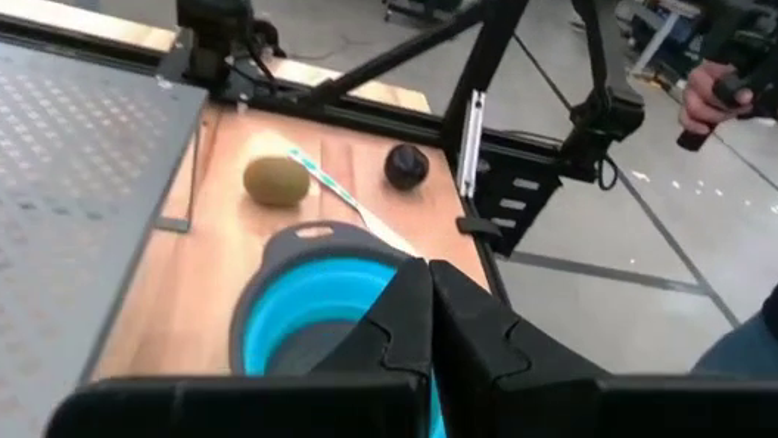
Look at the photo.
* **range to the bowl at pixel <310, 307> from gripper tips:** 0.310 meters
